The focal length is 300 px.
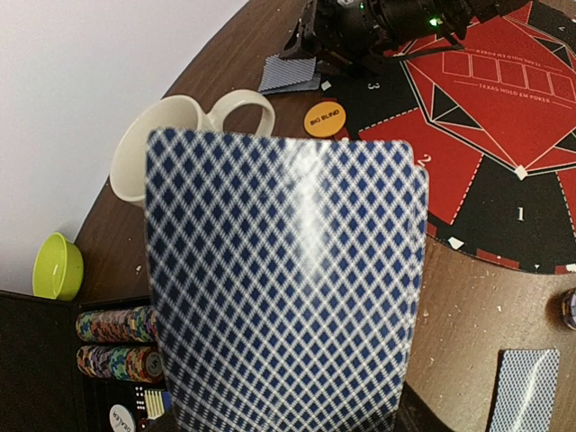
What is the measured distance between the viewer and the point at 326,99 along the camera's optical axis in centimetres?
33.7

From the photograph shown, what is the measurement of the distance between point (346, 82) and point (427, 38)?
13.9 centimetres

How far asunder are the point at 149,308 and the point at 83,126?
0.305m

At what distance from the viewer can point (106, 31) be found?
32.3cm

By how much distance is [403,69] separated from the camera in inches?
12.65

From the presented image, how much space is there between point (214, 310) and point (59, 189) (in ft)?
1.553

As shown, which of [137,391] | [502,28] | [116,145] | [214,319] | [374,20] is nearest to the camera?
[214,319]

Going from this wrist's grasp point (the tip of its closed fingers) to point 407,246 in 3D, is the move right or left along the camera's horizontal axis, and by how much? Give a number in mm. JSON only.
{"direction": "right", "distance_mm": 23}

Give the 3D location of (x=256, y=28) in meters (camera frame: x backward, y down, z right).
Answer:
(-0.439, -0.335, -0.068)

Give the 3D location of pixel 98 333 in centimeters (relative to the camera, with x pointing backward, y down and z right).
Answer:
(-28.2, 12.5, -22.8)

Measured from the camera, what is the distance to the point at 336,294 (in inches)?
2.43

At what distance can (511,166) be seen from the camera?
248mm

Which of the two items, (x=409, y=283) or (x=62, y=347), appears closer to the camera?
(x=409, y=283)

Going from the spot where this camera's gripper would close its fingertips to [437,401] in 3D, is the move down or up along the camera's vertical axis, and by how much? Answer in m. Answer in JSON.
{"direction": "down", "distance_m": 0.098}

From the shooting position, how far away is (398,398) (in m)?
0.065

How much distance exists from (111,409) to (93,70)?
18.49 inches

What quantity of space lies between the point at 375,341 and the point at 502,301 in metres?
0.229

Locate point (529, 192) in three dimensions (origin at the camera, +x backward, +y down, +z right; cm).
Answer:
(-23.5, -3.2, 22.8)

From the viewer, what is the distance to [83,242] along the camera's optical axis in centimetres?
39.8

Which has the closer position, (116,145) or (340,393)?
(340,393)

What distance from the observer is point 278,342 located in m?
0.061

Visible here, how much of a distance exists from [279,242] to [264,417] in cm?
4.3

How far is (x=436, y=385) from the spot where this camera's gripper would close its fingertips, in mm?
188

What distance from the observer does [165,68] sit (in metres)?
0.434

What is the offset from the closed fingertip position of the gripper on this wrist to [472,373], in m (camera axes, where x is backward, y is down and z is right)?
(-0.114, 0.075, 0.149)

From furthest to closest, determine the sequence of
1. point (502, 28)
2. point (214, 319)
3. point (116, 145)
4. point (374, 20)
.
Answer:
point (116, 145) → point (502, 28) → point (374, 20) → point (214, 319)

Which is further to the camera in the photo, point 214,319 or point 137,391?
point 137,391
